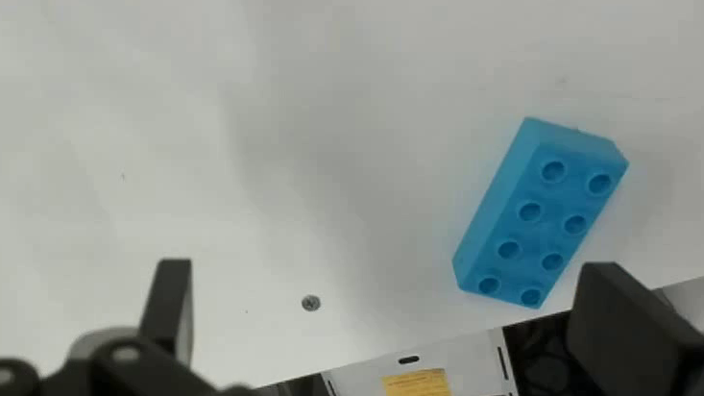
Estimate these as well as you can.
Operator: If this photo were rotated 180 degrees, would the blue block @ (561, 170) end up right of centre?
Robot: No
Operator: Which side of the blue block @ (561, 170) do I nudge, right or left, so it ends up farther from the middle of the image?
Robot: Left
